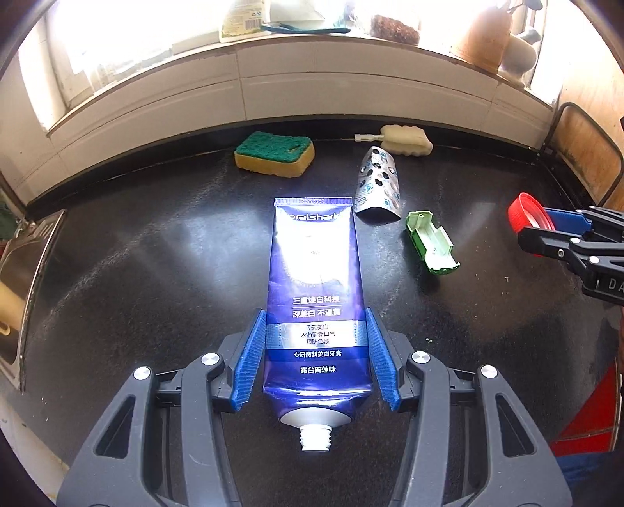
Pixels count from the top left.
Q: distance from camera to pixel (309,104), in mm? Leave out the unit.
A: 319
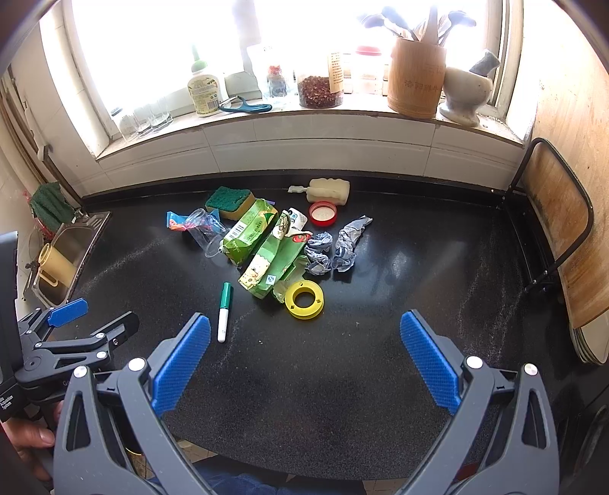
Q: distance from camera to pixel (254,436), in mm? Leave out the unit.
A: 241
